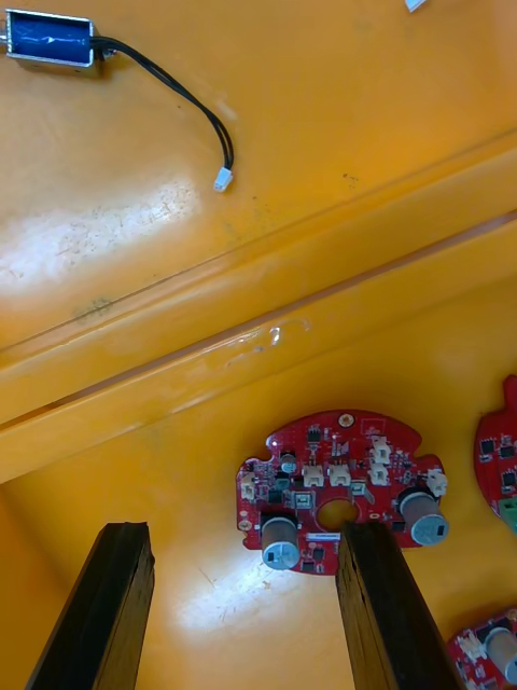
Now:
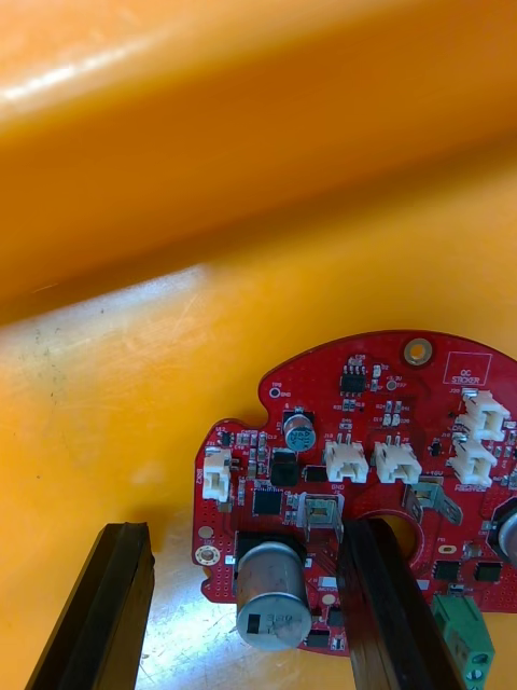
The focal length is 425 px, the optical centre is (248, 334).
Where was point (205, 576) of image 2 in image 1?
[244, 536]
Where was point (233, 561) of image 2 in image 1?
[258, 527]
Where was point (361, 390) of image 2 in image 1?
[318, 440]
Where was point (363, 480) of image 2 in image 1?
[321, 485]
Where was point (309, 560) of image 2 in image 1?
[300, 525]
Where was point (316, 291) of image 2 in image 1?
[294, 384]
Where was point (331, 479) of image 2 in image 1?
[305, 485]
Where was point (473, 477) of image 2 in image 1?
[378, 480]
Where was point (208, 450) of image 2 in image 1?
[242, 473]
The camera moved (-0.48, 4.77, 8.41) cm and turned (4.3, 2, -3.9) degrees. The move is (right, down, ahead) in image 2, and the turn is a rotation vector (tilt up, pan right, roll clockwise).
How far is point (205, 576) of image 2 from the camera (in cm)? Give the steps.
Same point in image 1: (244, 536)
Lens distortion: small
With the camera's turn undone = (244, 536) rotated by (-4.3, -2, 3.9) degrees = (213, 576)
Disparity in x = 213 - 205 = 8 px, too small to triangulate
Estimated depth ≈ 11.0 cm
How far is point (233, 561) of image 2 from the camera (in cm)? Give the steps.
Same point in image 1: (258, 527)
Lens distortion: small
With the camera's turn undone = (258, 527) rotated by (-4.3, -2, 3.9) degrees = (228, 567)
Disparity in y = 567 - 561 = 6 px, too small to triangulate
Estimated depth ≈ 10.4 cm
